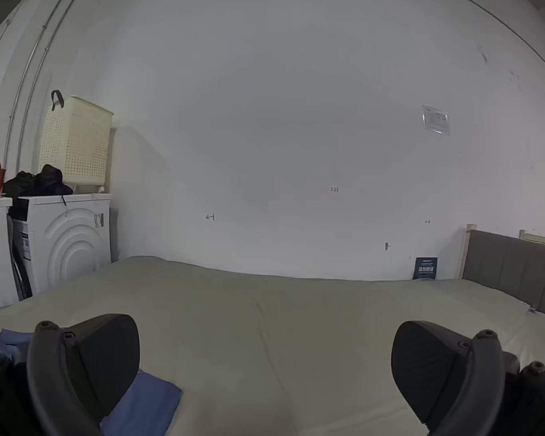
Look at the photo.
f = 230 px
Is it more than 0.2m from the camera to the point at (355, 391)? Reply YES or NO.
YES.
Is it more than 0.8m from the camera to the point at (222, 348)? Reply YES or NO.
NO.
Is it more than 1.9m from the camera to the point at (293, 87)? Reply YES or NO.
NO.
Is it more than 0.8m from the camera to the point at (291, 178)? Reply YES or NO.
YES.
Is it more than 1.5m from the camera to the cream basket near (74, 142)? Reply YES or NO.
NO.
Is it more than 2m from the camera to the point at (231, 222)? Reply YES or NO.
NO.
